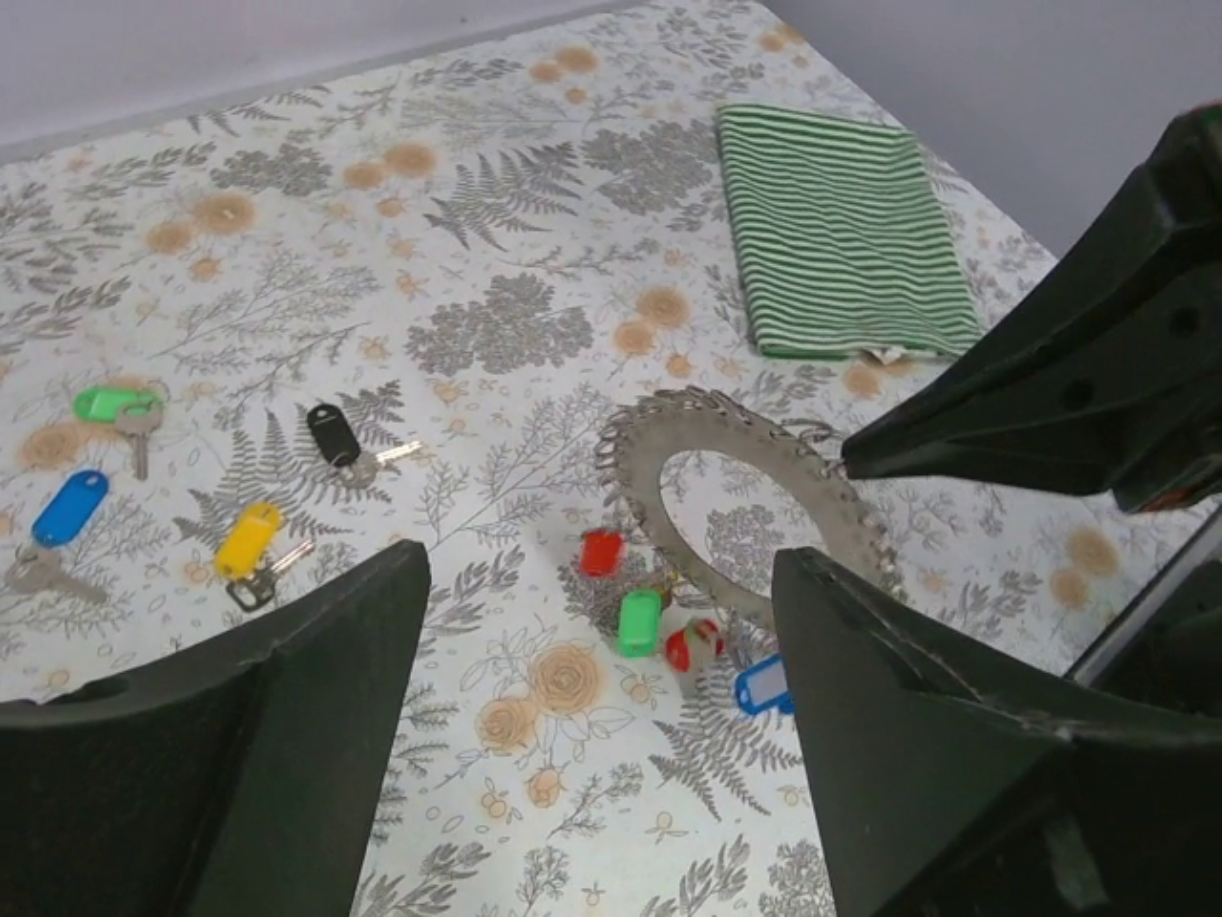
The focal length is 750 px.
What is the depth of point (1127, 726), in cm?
6.1
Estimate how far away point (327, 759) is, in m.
0.10
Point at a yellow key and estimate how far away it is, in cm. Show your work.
Location: (256, 526)
Edges: (225, 578), (269, 504)
Span in pixels = √((269 - 225)² + (578 - 504)²) = 86 px
True span ≈ 4.8 cm
Distance from the camera = focal length · true span / span in pixels = 750 · 4.8 / 86 = 41.9 cm
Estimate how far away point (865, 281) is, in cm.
60.3
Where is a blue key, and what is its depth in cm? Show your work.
Location: (83, 491)
Edges: (42, 545), (99, 473)
Span in pixels = √((99 - 42)² + (545 - 473)²) = 92 px
True span ≈ 4.7 cm
Distance from the camera = focal length · true span / span in pixels = 750 · 4.7 / 92 = 38.3 cm
